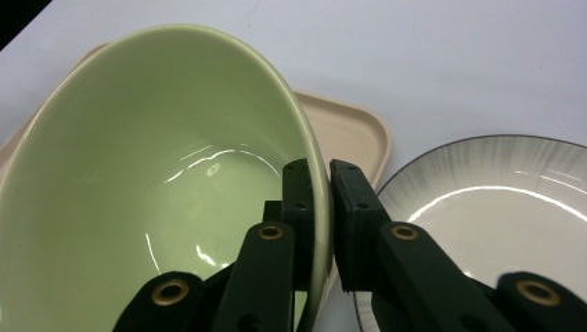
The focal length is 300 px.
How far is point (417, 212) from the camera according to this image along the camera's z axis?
19.5 centimetres

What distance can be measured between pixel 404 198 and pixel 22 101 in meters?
0.448

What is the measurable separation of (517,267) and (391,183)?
85 millimetres

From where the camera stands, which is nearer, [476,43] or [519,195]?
[519,195]

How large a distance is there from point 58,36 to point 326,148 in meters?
0.423

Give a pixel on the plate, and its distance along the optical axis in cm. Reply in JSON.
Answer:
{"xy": [499, 208], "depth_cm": 18.7}

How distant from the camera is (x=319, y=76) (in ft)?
0.883

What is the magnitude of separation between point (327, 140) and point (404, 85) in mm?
79

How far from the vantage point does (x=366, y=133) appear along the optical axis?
0.232 meters

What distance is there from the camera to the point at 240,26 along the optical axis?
0.325 meters

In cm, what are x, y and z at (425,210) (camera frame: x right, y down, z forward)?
(8.7, 2.9, 19.6)

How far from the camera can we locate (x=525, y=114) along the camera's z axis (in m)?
0.211

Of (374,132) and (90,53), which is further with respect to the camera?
(90,53)

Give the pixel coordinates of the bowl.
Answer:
(151, 187)

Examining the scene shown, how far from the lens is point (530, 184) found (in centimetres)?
18.7

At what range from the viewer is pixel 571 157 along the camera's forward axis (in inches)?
6.88

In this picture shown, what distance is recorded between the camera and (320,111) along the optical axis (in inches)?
9.89

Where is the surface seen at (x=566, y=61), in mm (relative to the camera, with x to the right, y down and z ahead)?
(202, -77, 219)
